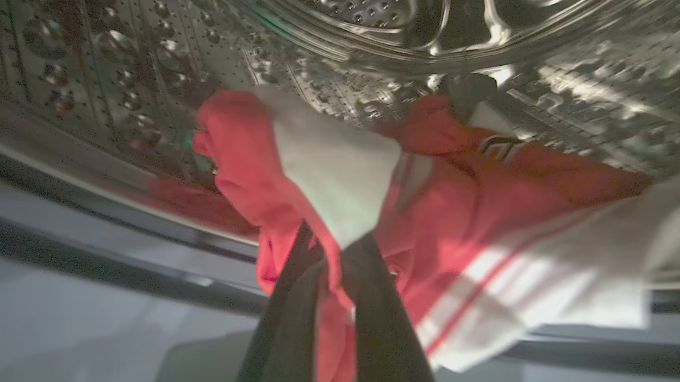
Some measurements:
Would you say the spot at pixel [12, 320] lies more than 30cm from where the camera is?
No.
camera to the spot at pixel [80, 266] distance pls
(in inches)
5.7in.
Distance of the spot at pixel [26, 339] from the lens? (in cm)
12.4cm.
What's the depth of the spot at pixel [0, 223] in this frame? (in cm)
13.4cm.
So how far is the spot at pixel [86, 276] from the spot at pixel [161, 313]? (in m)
0.039m.
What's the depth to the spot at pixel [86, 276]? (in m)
0.145m.
